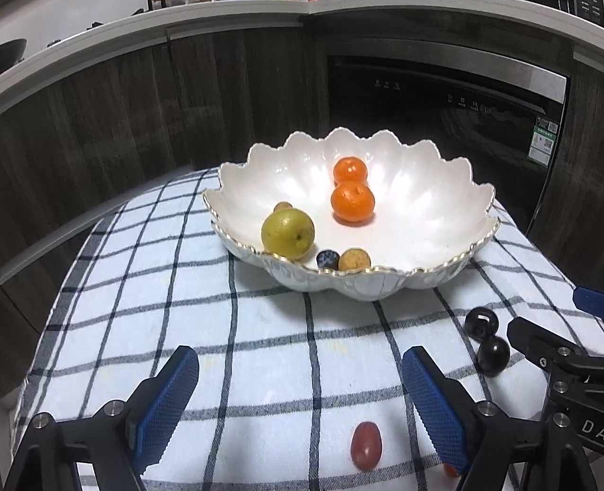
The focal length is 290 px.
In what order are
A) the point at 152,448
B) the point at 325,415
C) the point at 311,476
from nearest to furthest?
the point at 152,448 → the point at 311,476 → the point at 325,415

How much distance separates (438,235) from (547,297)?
134 millimetres

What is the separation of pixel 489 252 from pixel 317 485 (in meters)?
0.270

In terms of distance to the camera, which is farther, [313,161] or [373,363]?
[313,161]

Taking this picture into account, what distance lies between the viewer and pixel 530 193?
41.5cm

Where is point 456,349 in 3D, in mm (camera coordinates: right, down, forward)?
(117, 76, 186)

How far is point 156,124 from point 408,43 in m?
0.564

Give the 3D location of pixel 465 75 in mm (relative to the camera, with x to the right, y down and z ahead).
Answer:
(309, -332, 422)

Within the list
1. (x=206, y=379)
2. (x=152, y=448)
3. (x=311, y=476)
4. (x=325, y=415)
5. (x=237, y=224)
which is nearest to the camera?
(x=152, y=448)

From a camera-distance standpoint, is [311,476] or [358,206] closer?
[311,476]

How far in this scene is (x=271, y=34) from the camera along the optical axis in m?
0.587

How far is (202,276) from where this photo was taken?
0.268 m

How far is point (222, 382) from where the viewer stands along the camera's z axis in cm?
18.1

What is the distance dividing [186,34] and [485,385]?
74.3 cm

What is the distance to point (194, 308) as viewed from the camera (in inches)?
9.28

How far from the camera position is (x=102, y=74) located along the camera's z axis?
1.329ft

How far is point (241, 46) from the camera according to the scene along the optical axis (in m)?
0.563

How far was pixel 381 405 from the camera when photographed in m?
0.161

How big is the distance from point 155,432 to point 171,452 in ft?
0.373

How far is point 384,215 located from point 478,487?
0.300 m

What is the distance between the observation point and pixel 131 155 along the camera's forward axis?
539 mm

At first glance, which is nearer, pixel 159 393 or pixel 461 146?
pixel 159 393

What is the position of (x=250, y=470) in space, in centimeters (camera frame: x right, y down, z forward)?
(-3.0, 13.0, 13.0)
